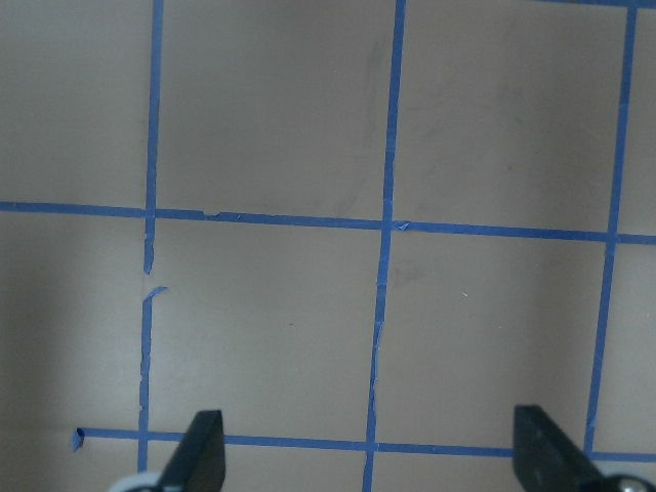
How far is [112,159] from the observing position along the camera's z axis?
0.483 m

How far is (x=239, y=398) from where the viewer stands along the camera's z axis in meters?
0.505

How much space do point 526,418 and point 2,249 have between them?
1.742ft

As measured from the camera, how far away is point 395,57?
47.7 centimetres

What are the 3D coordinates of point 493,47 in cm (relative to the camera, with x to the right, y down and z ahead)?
(16.4, -20.0, 47.7)

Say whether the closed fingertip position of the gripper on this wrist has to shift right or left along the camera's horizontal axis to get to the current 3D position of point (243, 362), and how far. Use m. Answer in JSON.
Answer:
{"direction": "left", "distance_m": 0.103}

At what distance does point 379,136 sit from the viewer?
483 mm

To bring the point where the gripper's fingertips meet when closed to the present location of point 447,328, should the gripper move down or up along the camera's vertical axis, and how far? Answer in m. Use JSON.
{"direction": "down", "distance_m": 0.028}

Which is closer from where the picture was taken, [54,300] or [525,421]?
[525,421]

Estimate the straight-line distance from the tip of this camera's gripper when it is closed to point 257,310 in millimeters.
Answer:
348

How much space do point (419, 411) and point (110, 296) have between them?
0.348 m

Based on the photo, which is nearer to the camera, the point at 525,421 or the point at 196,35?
the point at 525,421

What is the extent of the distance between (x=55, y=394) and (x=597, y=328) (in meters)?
0.578

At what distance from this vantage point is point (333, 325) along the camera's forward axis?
1.640 ft

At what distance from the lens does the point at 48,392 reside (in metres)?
0.503

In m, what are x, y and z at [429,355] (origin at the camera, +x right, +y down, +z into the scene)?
(0.106, 0.114, 0.504)

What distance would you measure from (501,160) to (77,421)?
0.523 m

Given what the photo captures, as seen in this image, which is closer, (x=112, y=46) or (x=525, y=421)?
(x=525, y=421)

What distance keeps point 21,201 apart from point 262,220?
0.248 m

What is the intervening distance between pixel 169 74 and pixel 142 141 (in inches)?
2.86

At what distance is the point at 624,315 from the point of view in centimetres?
50.2

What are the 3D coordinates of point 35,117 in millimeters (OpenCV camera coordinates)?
(-297, -131, 478)

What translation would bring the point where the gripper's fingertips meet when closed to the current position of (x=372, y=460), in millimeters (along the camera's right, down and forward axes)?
(34, 173, 353)

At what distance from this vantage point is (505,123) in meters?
0.483

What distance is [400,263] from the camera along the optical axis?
0.495 metres
